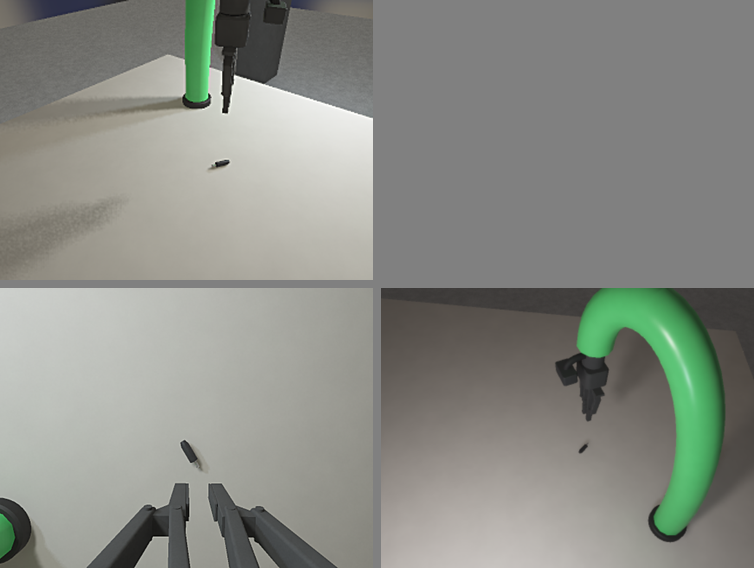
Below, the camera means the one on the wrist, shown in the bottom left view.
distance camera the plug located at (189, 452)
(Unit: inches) 12.0 in
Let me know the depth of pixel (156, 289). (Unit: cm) 29.8 cm
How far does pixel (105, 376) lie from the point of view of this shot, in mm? 307 mm
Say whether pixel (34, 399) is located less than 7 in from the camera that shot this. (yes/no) No
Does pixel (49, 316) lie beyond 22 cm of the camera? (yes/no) Yes
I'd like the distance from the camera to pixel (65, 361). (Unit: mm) 304 mm
